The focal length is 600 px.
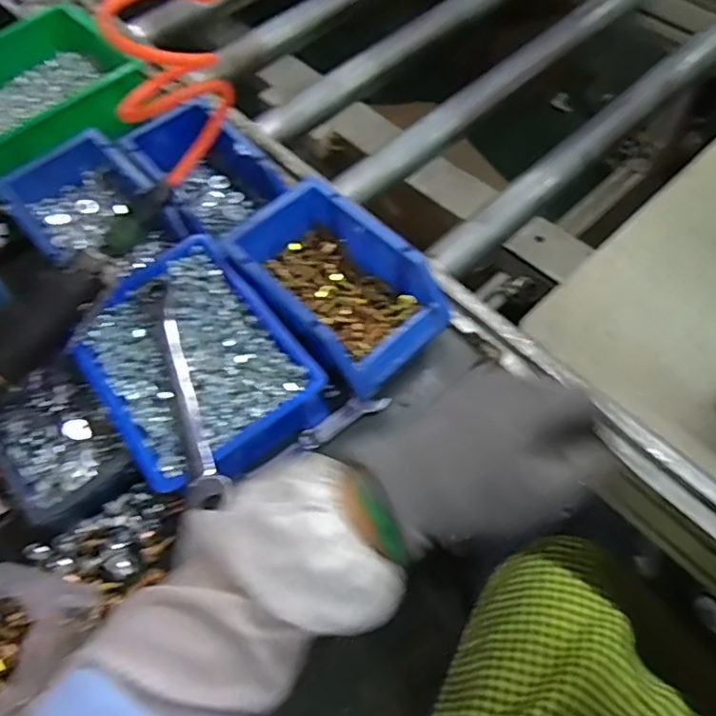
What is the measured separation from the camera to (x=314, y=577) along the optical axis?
0.254 m

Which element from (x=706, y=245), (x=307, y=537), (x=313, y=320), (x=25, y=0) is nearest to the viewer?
(x=307, y=537)

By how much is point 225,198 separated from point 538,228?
0.482 m

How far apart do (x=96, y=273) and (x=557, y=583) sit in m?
0.510

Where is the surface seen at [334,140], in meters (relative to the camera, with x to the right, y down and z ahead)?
(-0.040, -0.378, 1.038)

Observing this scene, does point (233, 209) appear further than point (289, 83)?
No

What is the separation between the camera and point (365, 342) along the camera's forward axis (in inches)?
20.34

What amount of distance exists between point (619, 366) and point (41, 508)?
0.483 metres

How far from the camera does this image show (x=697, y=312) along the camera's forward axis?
0.554 meters

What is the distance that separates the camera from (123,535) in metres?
0.457

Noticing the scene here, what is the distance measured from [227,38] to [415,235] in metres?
0.584

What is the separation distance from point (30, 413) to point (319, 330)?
25.5 centimetres

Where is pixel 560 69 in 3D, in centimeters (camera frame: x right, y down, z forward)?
(58.3, -83.1, 172.5)

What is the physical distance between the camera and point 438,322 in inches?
20.23

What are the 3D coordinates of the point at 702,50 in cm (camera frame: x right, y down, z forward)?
(43.2, -38.5, 75.1)

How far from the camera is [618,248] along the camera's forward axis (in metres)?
0.588

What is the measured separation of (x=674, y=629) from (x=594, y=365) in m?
0.322

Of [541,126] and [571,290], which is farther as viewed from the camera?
[541,126]

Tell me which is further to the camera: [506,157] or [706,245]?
[506,157]

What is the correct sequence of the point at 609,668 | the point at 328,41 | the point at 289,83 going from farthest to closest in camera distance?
the point at 328,41
the point at 289,83
the point at 609,668

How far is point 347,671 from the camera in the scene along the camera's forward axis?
1014 mm

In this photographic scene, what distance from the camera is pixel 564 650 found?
1.745 feet

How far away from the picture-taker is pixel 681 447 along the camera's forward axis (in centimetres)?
49.3
